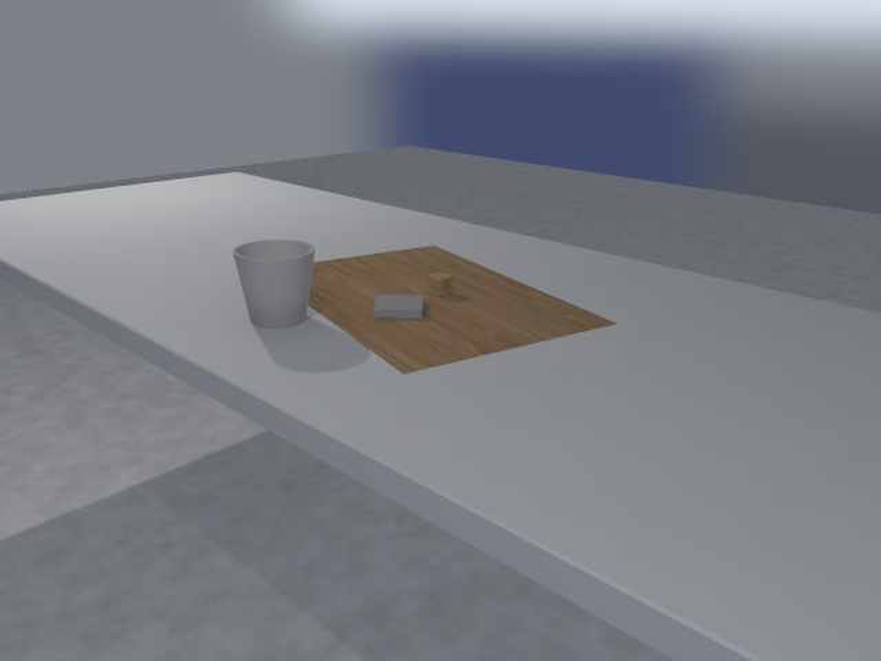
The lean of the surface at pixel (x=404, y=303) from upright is 89°.
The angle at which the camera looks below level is 21°.
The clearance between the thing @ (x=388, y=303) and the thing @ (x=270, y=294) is 70 millimeters.
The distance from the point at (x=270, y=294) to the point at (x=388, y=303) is 136 millimeters.
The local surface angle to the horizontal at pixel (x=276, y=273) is 81°.
